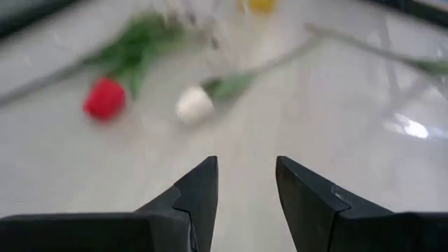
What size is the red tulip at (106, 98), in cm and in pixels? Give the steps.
Real size ≈ 4.7 cm
Edges: (95, 120), (115, 81)
Apparent size = √((115 − 95)² + (120 − 81)²) = 44 px
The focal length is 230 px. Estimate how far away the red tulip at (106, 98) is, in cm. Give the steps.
Depth = focal length × real size / apparent size = 230 × 4.7 / 44 = 24.6 cm
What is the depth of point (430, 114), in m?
0.346
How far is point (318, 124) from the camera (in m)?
0.295
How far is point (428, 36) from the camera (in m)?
0.484
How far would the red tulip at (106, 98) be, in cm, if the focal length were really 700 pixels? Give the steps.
Depth = focal length × real size / apparent size = 700 × 4.7 / 44 = 74.8 cm
